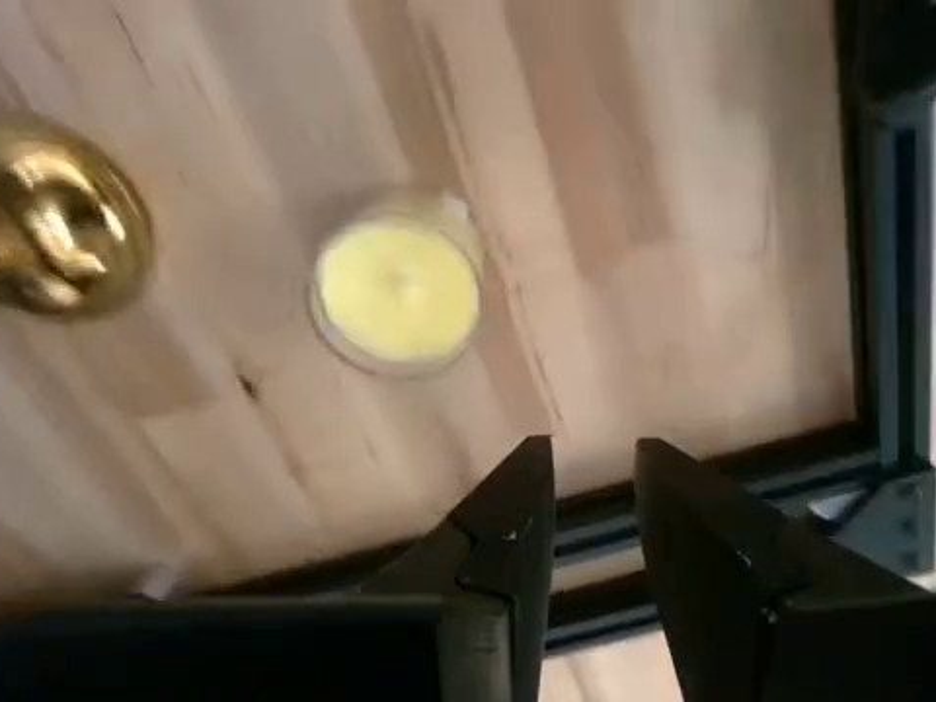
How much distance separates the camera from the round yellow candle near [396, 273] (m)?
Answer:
The depth is 0.191 m.
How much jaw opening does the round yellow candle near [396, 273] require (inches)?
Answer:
Close to 1.9 in.
